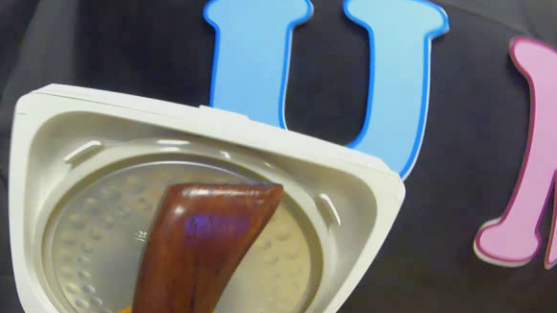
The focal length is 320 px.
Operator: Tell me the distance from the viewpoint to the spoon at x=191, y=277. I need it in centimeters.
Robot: 6.6 centimeters
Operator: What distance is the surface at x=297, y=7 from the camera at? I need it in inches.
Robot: 14.8 inches
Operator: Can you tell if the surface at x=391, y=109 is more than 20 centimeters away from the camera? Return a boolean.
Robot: true
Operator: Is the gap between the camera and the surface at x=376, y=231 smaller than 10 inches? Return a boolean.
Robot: true
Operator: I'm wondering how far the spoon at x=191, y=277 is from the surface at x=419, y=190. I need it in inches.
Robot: 13.8 inches
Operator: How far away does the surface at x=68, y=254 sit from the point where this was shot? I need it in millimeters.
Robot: 147 millimeters
